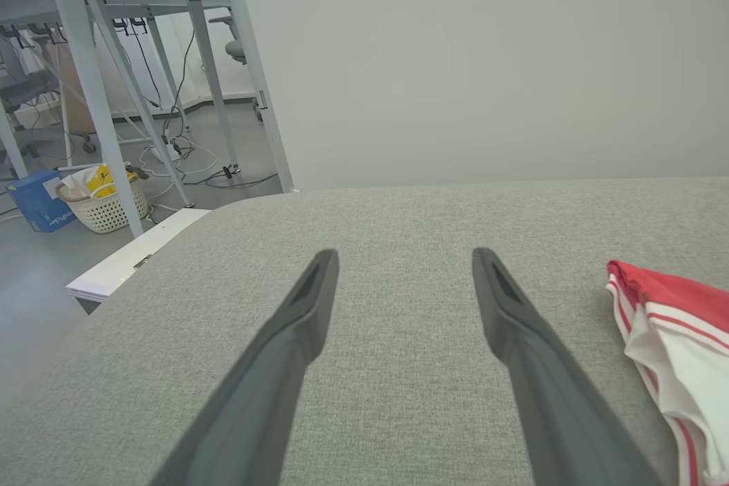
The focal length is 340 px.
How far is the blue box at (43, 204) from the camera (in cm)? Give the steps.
True size ≈ 23.7 cm
Edge pixels: (30, 174), (54, 230)
Apparent size = √((54 - 30)² + (230 - 174)²) = 61 px
Distance = focal length × true size / apparent size = 340 × 23.7 / 61 = 132.1 cm
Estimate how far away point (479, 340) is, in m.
0.23
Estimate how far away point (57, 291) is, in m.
1.05
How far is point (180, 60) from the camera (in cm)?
259.8
